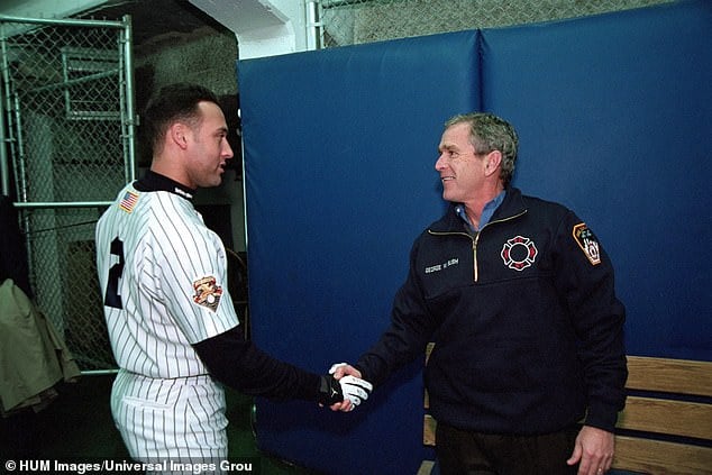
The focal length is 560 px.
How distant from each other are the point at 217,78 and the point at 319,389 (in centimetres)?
422

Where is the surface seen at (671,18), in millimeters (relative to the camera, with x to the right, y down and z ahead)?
(1306, -908, 2311)

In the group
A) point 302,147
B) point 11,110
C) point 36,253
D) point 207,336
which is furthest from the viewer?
point 36,253

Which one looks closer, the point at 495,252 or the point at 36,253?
the point at 495,252

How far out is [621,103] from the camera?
2428 mm

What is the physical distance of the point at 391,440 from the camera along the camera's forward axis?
304 centimetres

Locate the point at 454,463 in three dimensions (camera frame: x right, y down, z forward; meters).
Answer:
(0.36, 0.82, 2.02)

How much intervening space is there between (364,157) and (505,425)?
1.63 meters

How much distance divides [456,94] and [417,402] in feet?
5.24

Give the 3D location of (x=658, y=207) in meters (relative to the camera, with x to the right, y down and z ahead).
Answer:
(1.30, -0.13, 2.39)

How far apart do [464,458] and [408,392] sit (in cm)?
102

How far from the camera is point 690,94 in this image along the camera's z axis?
230cm

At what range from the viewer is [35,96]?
5.22 meters

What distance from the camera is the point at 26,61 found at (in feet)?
17.3

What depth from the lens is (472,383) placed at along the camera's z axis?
6.28 ft

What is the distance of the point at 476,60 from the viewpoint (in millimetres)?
2703

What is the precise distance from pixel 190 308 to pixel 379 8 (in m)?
2.98

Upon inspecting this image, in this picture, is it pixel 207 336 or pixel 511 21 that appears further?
pixel 511 21

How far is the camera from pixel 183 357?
1.77 metres

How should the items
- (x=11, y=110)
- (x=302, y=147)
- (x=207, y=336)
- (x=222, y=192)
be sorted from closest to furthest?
(x=207, y=336) < (x=302, y=147) < (x=11, y=110) < (x=222, y=192)

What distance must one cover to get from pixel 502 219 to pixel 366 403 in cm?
160

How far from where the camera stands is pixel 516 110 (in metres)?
2.64
